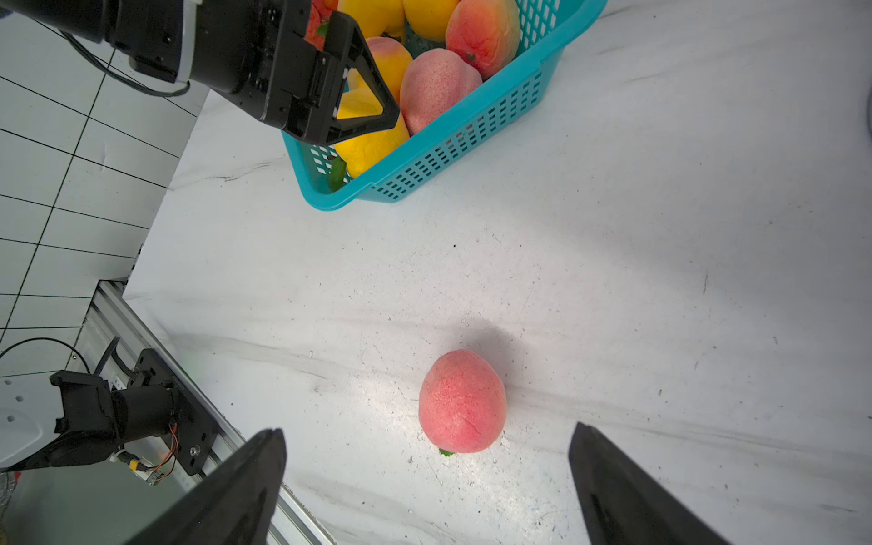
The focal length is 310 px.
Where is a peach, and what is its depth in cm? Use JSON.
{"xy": [461, 400], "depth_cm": 22.6}
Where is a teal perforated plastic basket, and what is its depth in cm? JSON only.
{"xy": [473, 110], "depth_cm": 21.6}
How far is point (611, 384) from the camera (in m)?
0.248
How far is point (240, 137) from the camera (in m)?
0.472
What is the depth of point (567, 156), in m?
0.287
